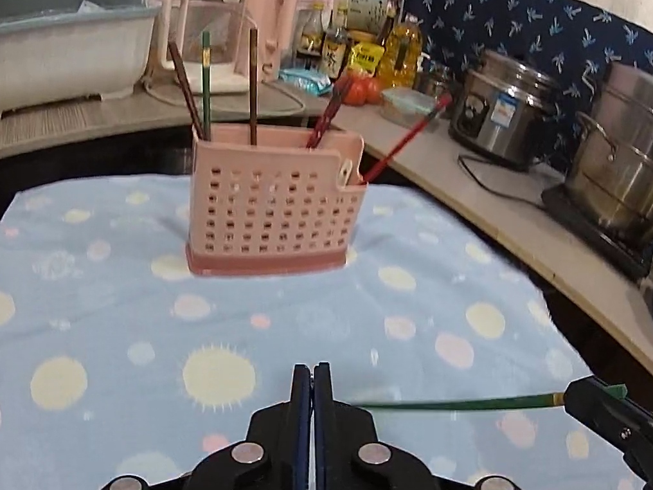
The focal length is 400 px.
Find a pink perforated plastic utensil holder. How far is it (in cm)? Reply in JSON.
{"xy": [274, 215], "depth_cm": 39.1}
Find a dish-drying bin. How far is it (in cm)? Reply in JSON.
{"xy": [47, 61], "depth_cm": 47.6}
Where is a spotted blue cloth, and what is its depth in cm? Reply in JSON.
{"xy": [119, 316], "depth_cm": 33.7}
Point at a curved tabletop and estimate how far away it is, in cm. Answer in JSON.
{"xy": [536, 239], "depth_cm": 60.4}
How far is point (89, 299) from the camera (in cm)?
34.1
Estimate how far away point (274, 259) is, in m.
0.42
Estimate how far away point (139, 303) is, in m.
0.35
